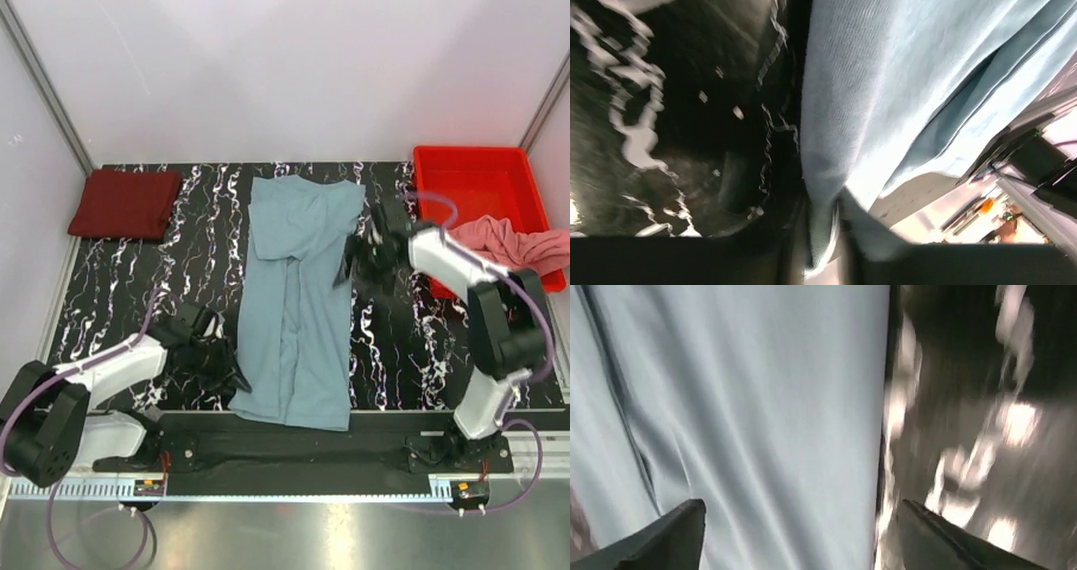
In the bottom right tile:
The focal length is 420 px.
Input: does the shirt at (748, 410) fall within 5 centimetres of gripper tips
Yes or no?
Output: no
